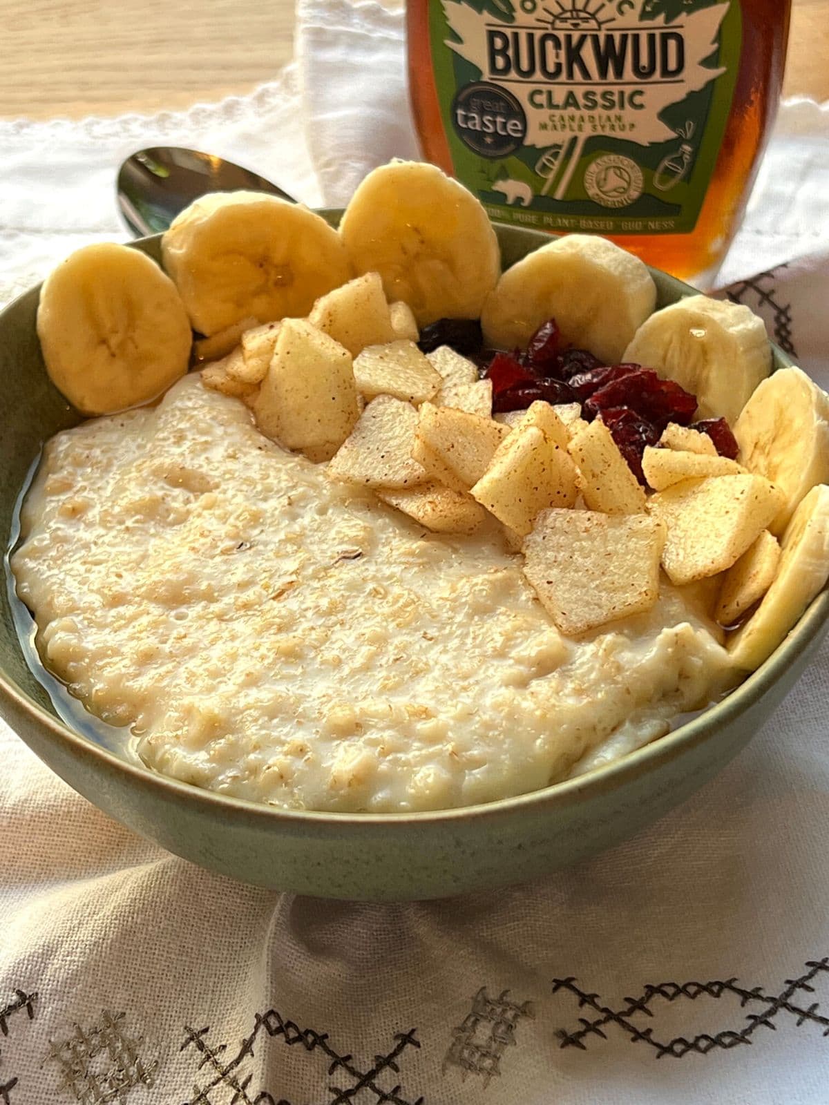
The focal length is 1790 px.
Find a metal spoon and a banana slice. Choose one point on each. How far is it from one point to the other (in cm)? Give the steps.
Metal spoon: pixel (177, 184), depth ≈ 40.9 cm
Banana slice: pixel (250, 259), depth ≈ 33.7 cm
Difference across the image ≈ 3.7 cm
Depth difference = 40.9 - 33.7 = 7.2 cm
Distance = √(difference across the image² + depth difference²) = √(3.7² + 7.2²) = 8.1 cm
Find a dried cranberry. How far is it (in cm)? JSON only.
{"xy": [644, 399], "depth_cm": 31.8}
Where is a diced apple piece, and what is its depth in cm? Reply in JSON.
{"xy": [594, 566], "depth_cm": 27.9}
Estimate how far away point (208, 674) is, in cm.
27.2
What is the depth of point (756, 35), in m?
0.343
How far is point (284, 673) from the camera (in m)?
0.271
